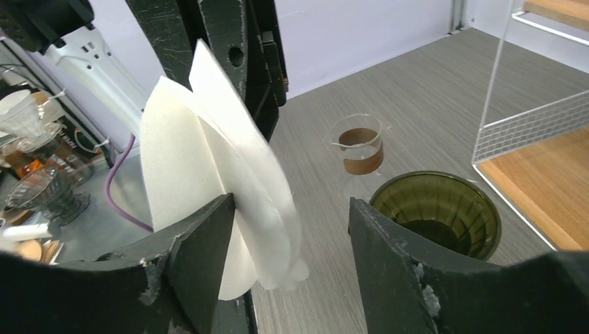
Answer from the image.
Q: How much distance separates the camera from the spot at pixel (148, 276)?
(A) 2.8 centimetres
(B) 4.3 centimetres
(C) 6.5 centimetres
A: (C) 6.5 centimetres
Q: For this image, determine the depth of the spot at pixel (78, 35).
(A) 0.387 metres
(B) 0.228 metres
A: (A) 0.387 metres
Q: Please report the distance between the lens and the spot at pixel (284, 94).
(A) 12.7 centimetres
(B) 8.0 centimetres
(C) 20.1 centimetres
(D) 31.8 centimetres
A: (C) 20.1 centimetres
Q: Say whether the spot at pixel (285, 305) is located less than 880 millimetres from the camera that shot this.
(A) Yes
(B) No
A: (A) Yes
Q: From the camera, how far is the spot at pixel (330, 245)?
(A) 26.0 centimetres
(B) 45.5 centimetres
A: (B) 45.5 centimetres
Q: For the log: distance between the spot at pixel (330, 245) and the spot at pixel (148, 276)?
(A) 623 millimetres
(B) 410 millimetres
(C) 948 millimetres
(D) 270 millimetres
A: (B) 410 millimetres
